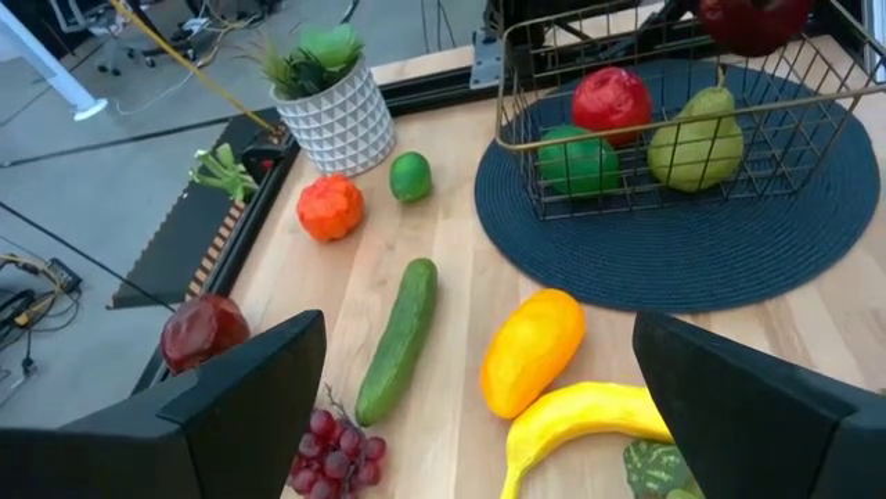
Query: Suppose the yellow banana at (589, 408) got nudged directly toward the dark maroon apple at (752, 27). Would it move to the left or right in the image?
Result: Right
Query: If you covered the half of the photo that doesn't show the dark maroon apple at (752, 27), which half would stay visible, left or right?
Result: Right
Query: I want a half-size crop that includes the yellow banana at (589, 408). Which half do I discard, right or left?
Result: Left
